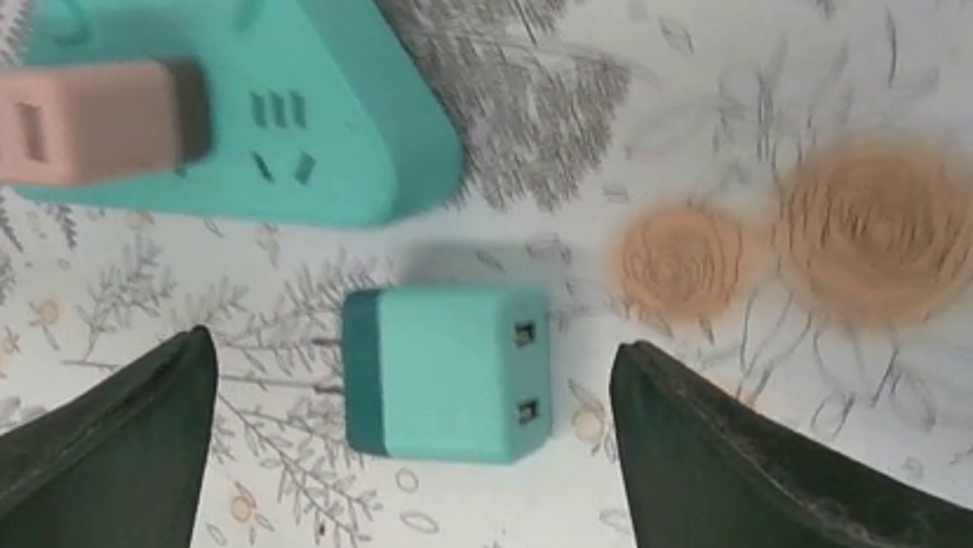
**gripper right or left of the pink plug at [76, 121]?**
right

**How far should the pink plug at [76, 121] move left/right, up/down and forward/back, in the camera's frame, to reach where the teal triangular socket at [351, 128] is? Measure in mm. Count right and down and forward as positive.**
59, 0, 13

